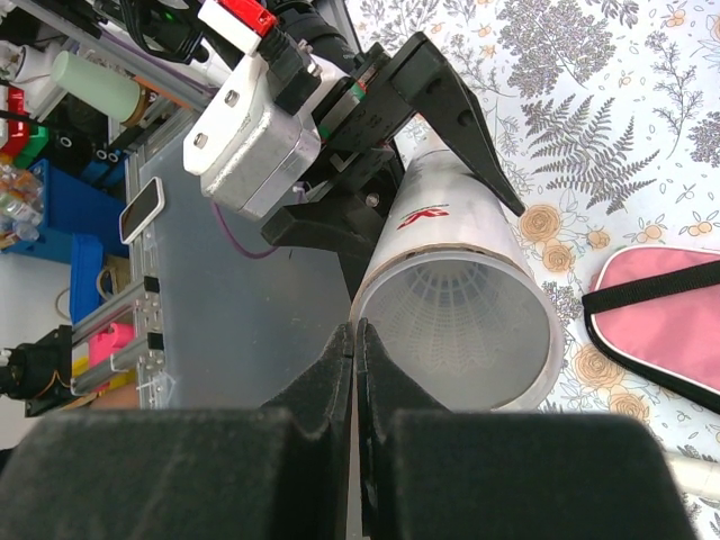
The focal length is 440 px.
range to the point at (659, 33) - 0.420 m.
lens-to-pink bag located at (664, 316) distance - 0.356 m.
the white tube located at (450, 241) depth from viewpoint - 0.141 m.
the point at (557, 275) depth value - 0.427 m.
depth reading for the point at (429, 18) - 0.577 m.
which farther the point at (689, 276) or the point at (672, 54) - The point at (672, 54).
